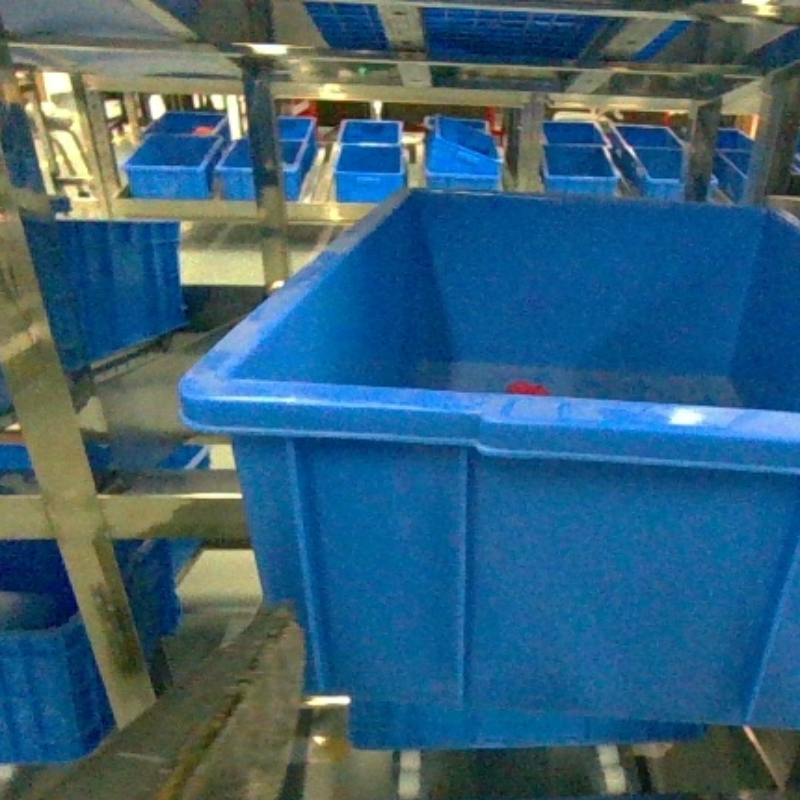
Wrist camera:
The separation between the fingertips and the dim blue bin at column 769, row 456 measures 17.2 centimetres.
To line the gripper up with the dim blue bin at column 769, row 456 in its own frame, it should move 7.7 centimetres to the right and 5.4 centimetres down.
